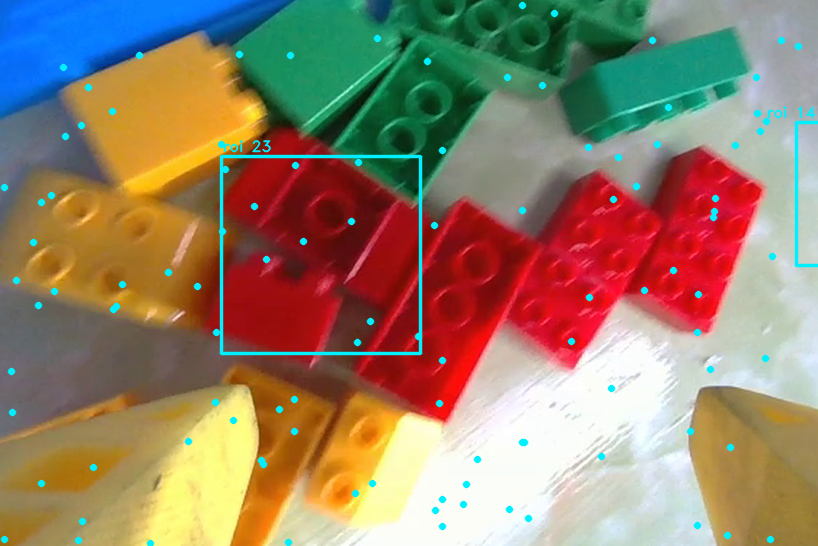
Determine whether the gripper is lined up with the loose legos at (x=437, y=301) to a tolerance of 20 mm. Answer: no
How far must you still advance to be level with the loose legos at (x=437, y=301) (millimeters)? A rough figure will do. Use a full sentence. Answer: The axial distance from the jaws to the loose legos at (x=437, y=301) is 73 mm.
